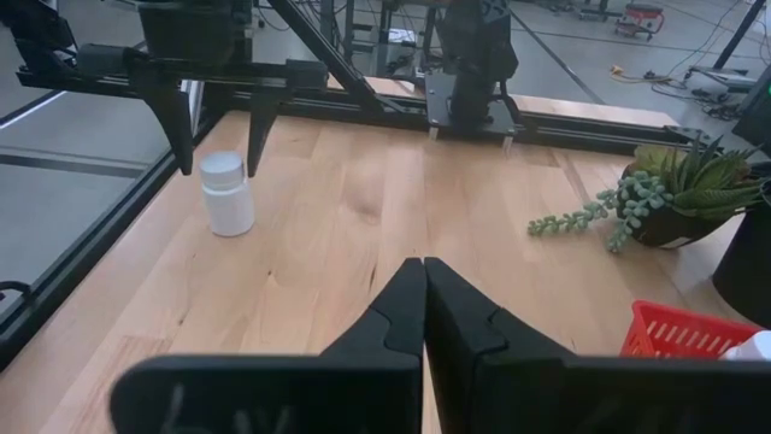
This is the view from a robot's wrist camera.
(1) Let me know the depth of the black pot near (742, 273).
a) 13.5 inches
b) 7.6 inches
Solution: a)
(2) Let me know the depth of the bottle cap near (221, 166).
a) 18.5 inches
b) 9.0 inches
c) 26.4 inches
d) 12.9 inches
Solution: d)
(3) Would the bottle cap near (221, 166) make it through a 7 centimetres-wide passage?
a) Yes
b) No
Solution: a)
